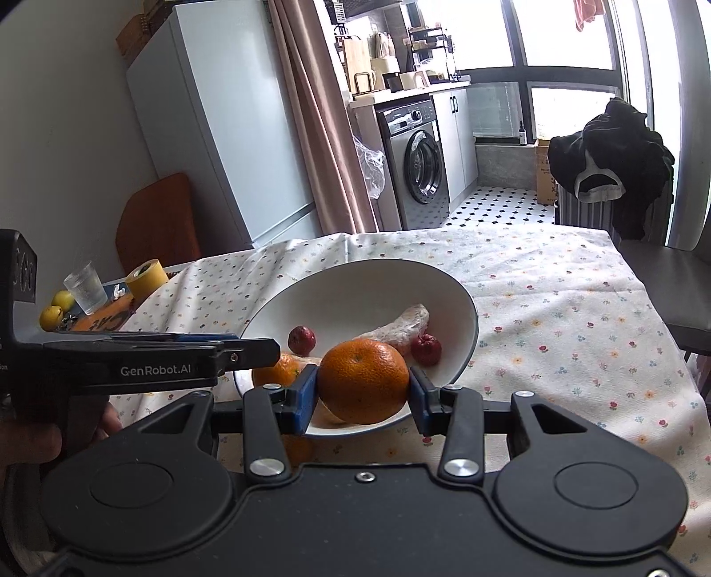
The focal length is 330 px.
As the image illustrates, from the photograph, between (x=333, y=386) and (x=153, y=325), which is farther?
(x=153, y=325)

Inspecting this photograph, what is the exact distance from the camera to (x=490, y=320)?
0.291 m

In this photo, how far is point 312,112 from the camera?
107.8 centimetres

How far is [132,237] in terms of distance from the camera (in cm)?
106.6

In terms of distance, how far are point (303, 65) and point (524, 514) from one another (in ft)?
4.299

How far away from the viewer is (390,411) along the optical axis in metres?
0.121

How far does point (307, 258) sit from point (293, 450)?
30.9 centimetres

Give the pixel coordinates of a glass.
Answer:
(87, 286)

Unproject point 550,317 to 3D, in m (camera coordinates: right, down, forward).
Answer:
(0.171, 0.023, 0.272)

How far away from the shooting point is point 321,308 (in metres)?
0.341

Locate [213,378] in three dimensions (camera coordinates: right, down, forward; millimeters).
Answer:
(-70, 40, 138)

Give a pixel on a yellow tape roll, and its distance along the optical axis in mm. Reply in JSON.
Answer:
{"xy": [145, 279], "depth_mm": 503}

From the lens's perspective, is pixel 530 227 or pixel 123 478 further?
pixel 530 227

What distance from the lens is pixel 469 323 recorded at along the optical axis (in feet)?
0.809

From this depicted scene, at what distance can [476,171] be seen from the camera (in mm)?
2558

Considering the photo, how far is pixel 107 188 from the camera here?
101.0 centimetres

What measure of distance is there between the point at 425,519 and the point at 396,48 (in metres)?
3.021

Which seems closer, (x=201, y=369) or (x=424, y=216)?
(x=201, y=369)

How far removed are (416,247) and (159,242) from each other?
1.023 metres
